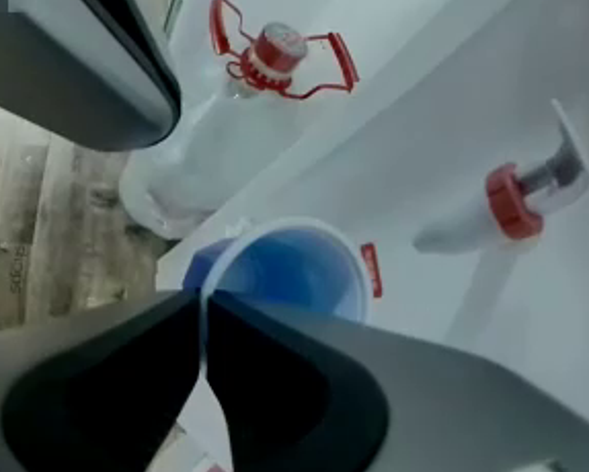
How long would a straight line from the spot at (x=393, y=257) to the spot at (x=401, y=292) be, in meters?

Approximately 0.021 m.

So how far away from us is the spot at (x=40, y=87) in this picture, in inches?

Approximately 1.6 in.

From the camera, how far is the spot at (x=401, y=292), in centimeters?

Approximately 19.3 cm.

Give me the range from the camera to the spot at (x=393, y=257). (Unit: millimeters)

Approximately 197 mm.

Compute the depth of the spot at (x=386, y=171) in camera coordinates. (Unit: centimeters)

Approximately 19.1 cm.

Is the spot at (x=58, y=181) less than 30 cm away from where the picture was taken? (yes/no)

No.

